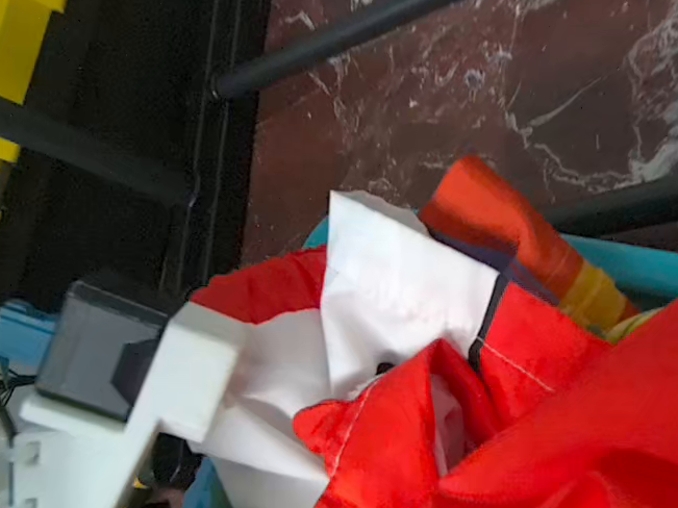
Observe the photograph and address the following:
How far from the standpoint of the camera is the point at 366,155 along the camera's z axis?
1.596ft

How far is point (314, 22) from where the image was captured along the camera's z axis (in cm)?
56.9

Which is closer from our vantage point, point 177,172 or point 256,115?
point 177,172

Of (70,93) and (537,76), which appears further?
(70,93)

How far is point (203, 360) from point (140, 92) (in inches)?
16.54

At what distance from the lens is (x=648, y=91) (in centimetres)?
34.1

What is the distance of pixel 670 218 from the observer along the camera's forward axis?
0.288 metres

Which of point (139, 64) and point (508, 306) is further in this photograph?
point (139, 64)

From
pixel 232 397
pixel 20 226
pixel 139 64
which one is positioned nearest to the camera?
pixel 232 397

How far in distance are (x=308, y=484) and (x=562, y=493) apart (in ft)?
0.350

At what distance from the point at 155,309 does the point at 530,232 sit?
0.103 metres

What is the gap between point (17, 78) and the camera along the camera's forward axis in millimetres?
535

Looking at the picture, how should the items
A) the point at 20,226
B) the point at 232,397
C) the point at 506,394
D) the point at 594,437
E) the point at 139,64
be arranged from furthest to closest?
the point at 139,64 > the point at 20,226 > the point at 232,397 > the point at 506,394 > the point at 594,437

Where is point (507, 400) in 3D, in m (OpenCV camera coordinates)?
(0.045, 0.036, 0.180)

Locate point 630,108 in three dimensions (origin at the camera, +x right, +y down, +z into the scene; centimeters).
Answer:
(15.1, -7.1, 34.6)

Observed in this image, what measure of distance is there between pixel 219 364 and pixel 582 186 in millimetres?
231

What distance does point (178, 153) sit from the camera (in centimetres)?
58.9

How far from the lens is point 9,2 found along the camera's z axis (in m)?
0.534

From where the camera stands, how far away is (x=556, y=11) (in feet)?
1.311

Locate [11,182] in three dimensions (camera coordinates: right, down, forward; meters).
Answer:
(-0.201, -0.040, 0.529)

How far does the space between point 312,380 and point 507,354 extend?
66 millimetres

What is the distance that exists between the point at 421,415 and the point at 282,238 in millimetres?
354

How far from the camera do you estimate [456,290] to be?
0.640 feet
